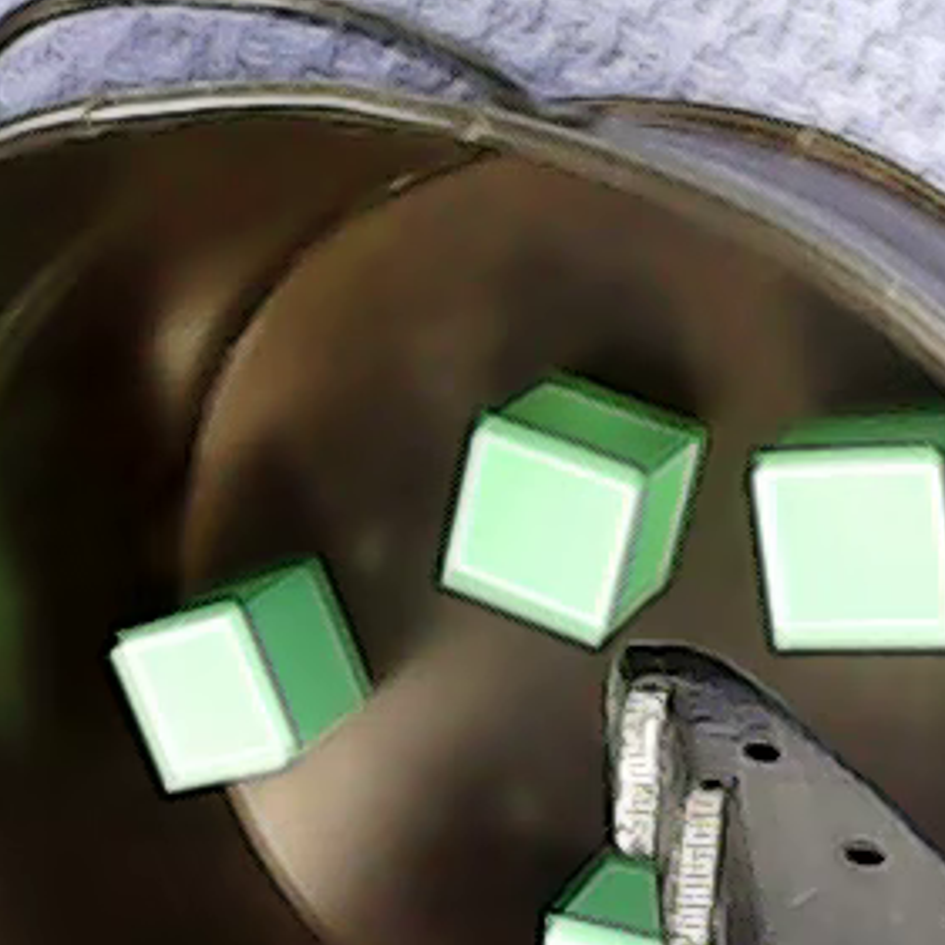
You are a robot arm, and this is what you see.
Would you mind estimating how wide the cube at pixel (580, 472) is (cm)? Answer in JSON.
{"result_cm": 3.1}
